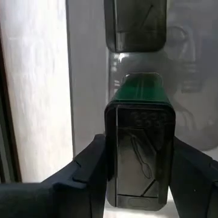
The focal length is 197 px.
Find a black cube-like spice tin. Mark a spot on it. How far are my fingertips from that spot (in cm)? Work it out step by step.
Where the fingertips would meet: pixel (134, 145), depth ≈ 11.0 cm
Black cube-like spice tin: pixel (139, 153), depth ≈ 8.4 cm
Ahead = object depth - fingertip depth = 8.4 - 11.0 = -2.6 cm
Right of the fingertips ≈ 0.0 cm
Down from the fingertips ≈ -0.1 cm
Straight-line distance = √(ahead² + right² + down²) = √((-2.6)² + 0.0² + (-0.1)²) = 2.6 cm
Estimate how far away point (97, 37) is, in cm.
16.9
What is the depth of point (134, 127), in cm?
8.1
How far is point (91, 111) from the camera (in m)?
0.190
